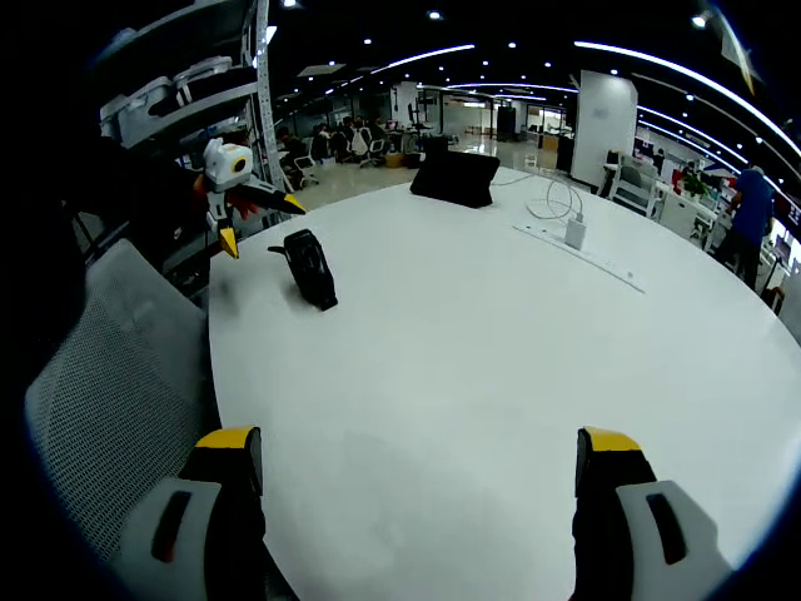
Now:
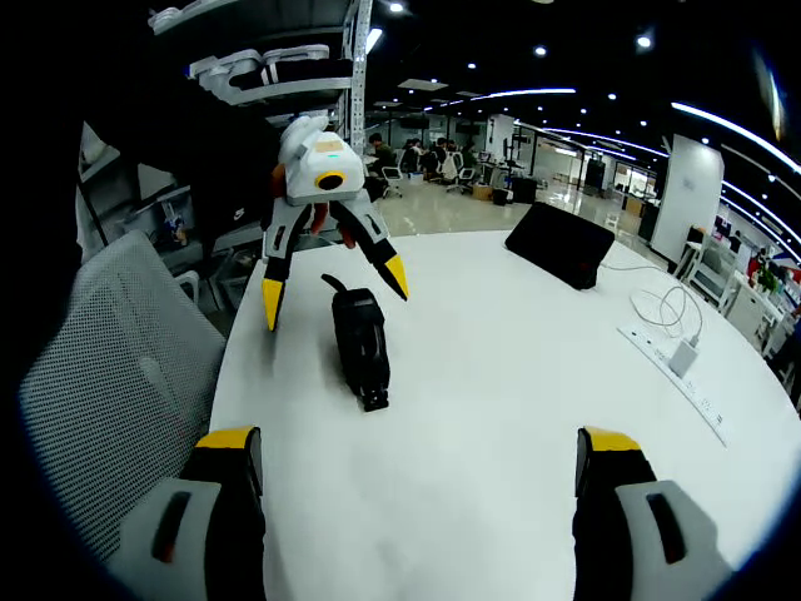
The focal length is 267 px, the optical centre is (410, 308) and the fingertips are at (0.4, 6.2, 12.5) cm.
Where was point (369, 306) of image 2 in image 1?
[308, 236]
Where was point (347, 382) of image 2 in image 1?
[304, 297]
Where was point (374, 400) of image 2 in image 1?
[326, 301]
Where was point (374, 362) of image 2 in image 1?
[321, 274]
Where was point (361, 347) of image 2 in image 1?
[308, 260]
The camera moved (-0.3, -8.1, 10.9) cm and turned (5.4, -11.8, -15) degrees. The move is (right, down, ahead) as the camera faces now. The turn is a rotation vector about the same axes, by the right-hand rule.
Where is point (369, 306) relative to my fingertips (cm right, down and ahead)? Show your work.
In image 1: (308, 236)
Lens distortion: too large to triangulate
Estimated depth ≈ 23.4 cm
Right of the camera = (x − centre x) × depth / focal length = (369 − 410) × 23.4 / 267 = -3.6 cm
Down from the camera = (y − centre y) × depth / focal length = (306 − 308) × 23.4 / 267 = -0.2 cm
From the fingertips = (right, down, depth) − fingertips = (-3.6, -0.2, 23.4) − (0.4, 6.2, 12.5) = (-4.0, -6.4, 10.9) cm
If I closed now, would that point be between the fingertips? no
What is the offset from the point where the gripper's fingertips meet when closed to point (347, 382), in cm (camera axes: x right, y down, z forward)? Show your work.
In image 1: (304, 297)
Lens distortion: too large to triangulate
Estimated depth ≈ 24.8 cm
Right of the camera ≈ -6.1 cm
Down from the camera ≈ 7.3 cm
From the fingertips = (right, down, depth) − fingertips = (-6.1, 7.3, 24.8) − (0.4, 6.2, 12.5) = (-6.5, 1.1, 12.3) cm
If I closed now, would that point be between the fingertips? no
